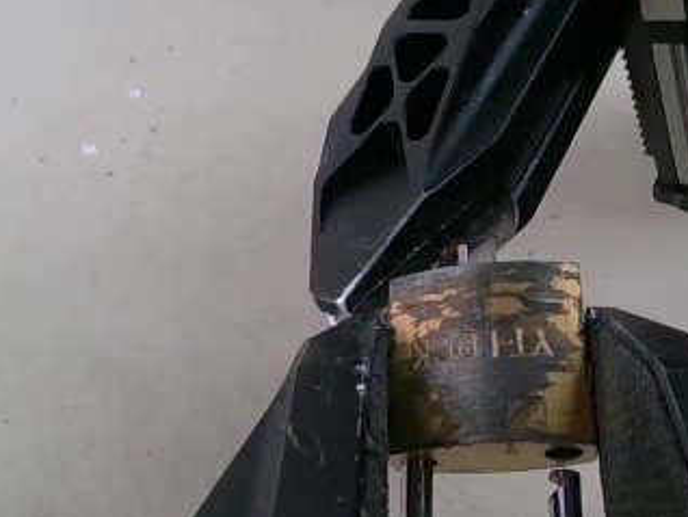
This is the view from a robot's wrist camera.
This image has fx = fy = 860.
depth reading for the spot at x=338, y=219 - 0.114m
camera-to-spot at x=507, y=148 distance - 0.112m
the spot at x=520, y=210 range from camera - 0.118m
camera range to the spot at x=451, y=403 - 0.091m
